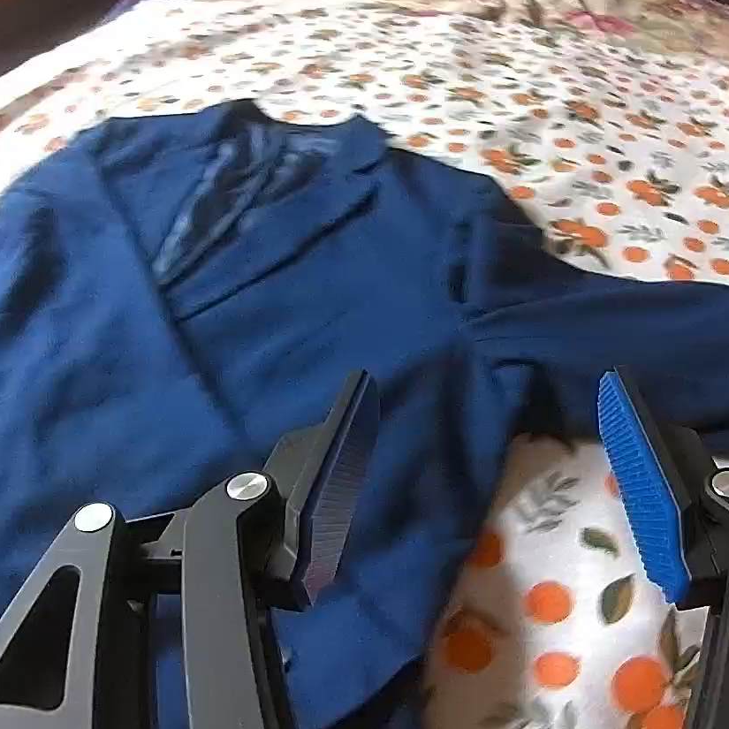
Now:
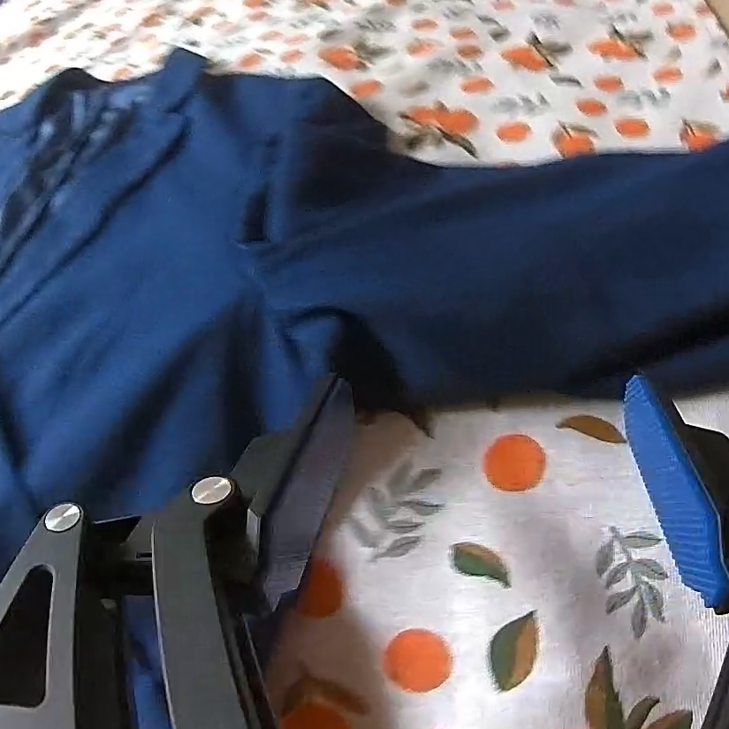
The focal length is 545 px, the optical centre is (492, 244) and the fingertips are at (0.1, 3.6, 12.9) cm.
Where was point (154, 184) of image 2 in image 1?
[346, 231]
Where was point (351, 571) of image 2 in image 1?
[509, 539]
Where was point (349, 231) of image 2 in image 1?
[534, 309]
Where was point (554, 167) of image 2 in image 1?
[668, 289]
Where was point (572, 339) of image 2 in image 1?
[675, 408]
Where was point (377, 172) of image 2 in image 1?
[543, 268]
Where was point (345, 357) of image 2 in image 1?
[531, 395]
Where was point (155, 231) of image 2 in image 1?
[354, 271]
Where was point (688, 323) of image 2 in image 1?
out of view
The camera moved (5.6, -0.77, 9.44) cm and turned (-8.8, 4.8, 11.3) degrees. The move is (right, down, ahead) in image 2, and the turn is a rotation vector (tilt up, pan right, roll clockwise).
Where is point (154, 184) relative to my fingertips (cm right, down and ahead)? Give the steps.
Same point in image 1: (346, 231)
Lens distortion: too large to triangulate
Estimated depth: about 26.9 cm
Right of the camera: about -19.5 cm
Down from the camera: about -3.5 cm
Offset = (right, down, depth) - fingertips = (-19.5, -3.5, 26.9) - (0.1, 3.6, 12.9) = (-19.6, -7.1, 14.0) cm
Would the fingertips close on that exact spot? no
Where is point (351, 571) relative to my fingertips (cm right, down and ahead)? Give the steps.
Same point in image 1: (509, 539)
Lens distortion: too large to triangulate
Estimated depth: about 14.6 cm
Right of the camera: about -4.5 cm
Down from the camera: about 10.4 cm
Offset = (right, down, depth) - fingertips = (-4.5, 10.4, 14.6) - (0.1, 3.6, 12.9) = (-4.6, 6.8, 1.7) cm
Would the fingertips close on that exact spot? no
